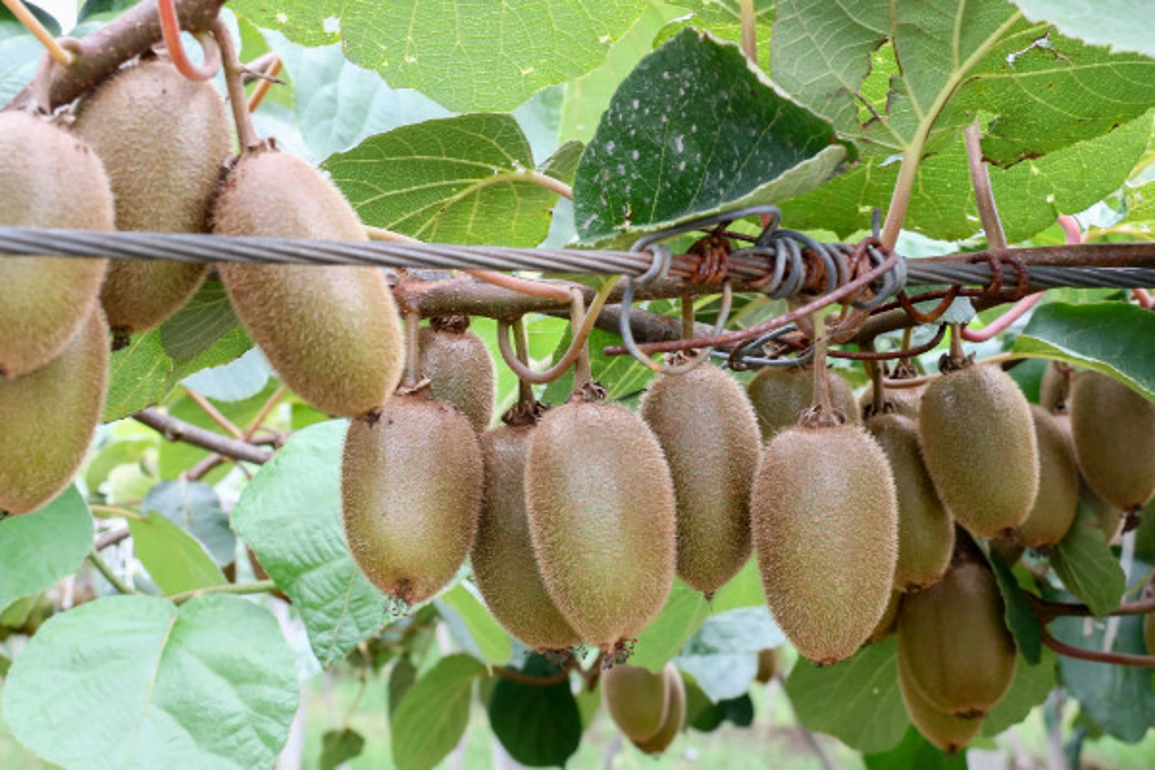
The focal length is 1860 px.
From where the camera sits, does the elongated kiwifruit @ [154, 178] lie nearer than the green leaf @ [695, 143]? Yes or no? Yes.
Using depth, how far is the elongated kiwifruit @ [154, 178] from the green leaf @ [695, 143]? Best guess: 0.156 m.
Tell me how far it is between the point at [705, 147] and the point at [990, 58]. Roughly 0.109 m in a straight line.
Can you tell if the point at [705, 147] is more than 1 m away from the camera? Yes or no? No.
